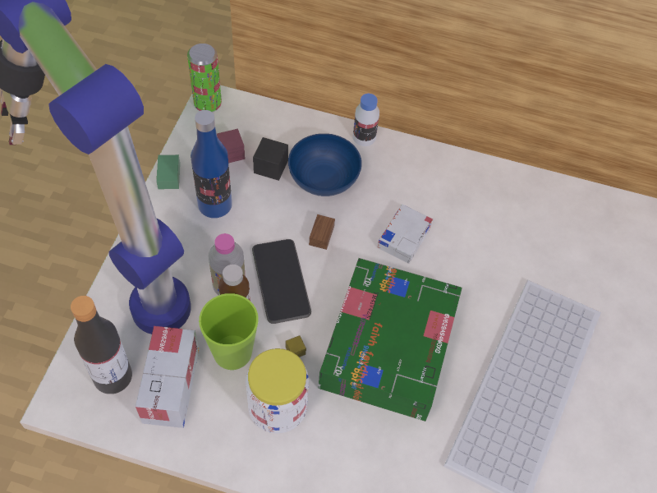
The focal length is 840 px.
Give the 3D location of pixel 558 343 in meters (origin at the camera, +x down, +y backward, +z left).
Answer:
(0.156, -1.348, -0.369)

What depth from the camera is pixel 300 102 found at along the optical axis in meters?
1.917

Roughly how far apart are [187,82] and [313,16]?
1084 millimetres

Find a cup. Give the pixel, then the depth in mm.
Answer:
(229,328), 1324 mm

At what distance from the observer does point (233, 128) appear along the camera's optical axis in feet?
5.158

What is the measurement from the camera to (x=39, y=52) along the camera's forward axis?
103.4cm

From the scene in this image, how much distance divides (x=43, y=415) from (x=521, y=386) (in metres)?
0.730

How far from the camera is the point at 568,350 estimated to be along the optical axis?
1343 mm

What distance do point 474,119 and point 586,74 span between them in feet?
0.885

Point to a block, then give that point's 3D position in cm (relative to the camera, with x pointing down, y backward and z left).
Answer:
(321, 232), at (-2.4, -142.9, 1.2)

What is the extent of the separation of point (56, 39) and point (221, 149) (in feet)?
1.196

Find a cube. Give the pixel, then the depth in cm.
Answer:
(296, 346), 131.3 cm

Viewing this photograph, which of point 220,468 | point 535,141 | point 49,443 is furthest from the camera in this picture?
point 49,443

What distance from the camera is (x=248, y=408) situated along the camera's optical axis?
1270 millimetres

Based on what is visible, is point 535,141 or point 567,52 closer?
point 567,52

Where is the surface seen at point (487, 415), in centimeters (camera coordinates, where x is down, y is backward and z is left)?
(25.7, -127.8, -24.2)

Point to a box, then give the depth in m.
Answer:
(390,339), 1.282 m

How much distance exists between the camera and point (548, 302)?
138.8 cm

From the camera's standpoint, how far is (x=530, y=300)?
4.545 ft

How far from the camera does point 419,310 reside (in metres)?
1.311

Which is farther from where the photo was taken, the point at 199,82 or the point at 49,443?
the point at 49,443
